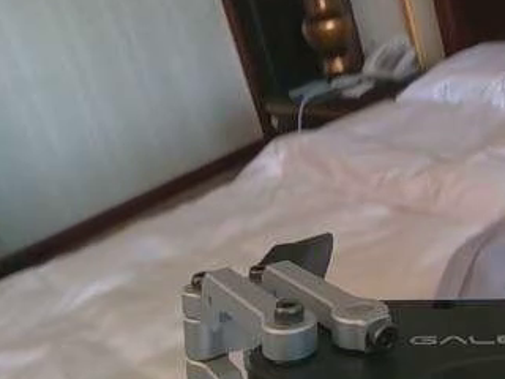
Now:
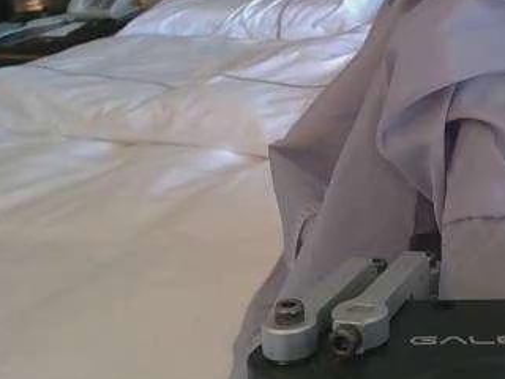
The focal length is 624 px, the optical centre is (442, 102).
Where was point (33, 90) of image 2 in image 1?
[335, 154]
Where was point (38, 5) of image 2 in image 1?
[340, 66]
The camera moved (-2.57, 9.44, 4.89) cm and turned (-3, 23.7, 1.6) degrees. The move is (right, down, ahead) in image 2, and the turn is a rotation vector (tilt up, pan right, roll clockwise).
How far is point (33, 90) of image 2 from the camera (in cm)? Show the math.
Same point in image 1: (335, 154)
Lens distortion: small
Without the rotation = (335, 154) rotated by (3, -23.7, -1.6) degrees = (32, 135)
Parallax in y = 135 - 90 = 45 px
Pixels from centre = 135 - 102 = 33 px
Depth = (focal length · move down - pixels from centre · move ahead) / parallax = (624 · 9.44 - 33 · 4.89) / 45 = (5890.56 - 161.37) / 45 = 5729.19 / 45 = 127.3 cm
